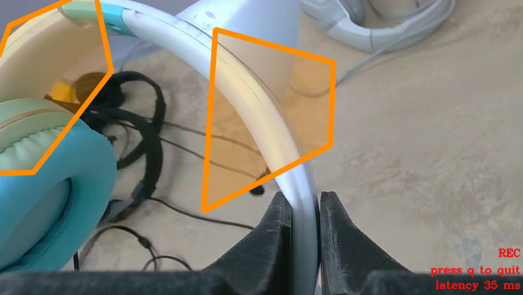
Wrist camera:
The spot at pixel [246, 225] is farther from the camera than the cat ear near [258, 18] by 0.36 metres.
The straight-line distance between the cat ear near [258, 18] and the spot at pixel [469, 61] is 0.39 metres.
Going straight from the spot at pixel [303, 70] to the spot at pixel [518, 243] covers 0.34 metres.
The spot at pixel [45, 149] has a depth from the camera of 0.15 metres.
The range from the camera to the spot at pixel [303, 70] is 0.56 metres.
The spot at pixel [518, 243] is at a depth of 0.36 metres.
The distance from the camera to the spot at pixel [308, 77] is 0.55 metres.
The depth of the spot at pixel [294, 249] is 0.09 metres.
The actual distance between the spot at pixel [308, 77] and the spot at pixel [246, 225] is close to 0.21 metres.
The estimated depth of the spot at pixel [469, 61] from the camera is 0.45 metres.
